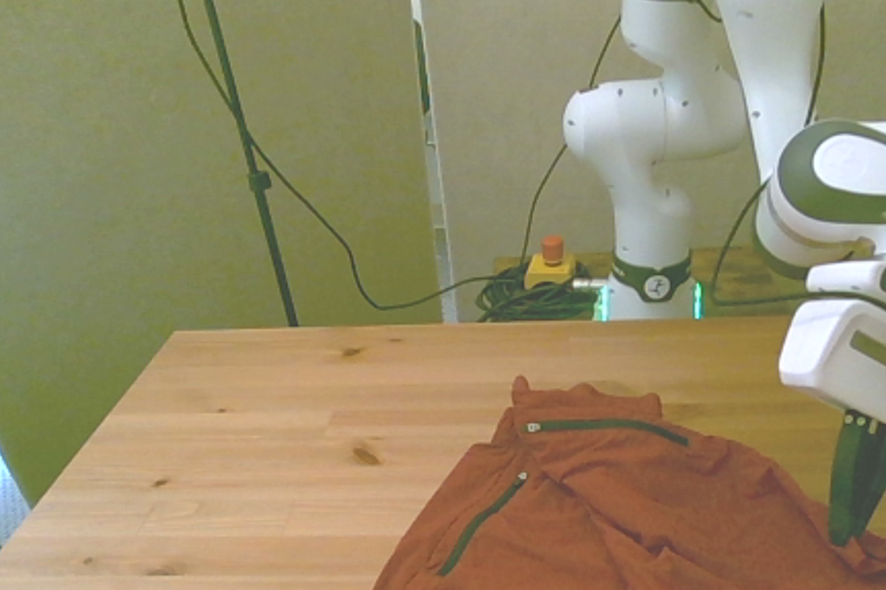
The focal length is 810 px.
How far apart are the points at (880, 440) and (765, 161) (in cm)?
29.4
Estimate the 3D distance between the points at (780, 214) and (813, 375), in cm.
15.1
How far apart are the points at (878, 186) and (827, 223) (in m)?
0.044
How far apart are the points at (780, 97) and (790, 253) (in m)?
0.163
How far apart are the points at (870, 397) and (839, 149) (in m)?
0.191
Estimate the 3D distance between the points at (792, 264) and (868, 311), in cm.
14.5
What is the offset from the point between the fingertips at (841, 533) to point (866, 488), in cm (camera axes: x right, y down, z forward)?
1.6, -3.6, -0.6
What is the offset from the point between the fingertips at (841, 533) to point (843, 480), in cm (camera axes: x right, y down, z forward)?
0.1, -4.1, -0.2
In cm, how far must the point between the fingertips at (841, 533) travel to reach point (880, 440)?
7.7
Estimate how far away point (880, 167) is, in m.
0.607
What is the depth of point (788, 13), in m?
0.705
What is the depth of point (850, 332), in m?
0.594
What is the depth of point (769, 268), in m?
0.758
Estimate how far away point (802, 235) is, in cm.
65.6
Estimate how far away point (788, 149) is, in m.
0.636
